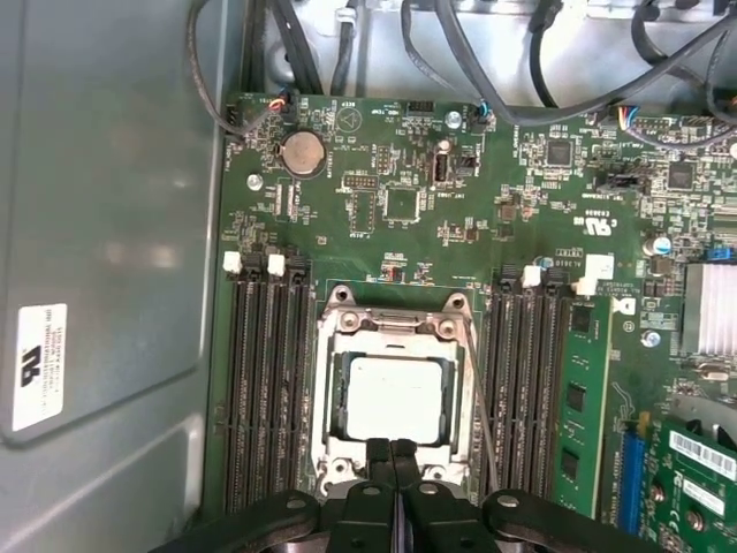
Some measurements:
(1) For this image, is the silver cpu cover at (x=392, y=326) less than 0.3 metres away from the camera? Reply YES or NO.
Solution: YES
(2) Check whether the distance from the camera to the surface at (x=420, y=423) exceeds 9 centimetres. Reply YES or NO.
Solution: YES
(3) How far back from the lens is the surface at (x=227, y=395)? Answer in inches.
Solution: 9 inches
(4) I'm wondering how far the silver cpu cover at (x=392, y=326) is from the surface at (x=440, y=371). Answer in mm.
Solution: 30 millimetres
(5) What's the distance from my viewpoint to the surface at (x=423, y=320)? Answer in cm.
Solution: 21 centimetres
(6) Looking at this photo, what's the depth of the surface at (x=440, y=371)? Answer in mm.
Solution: 212 millimetres
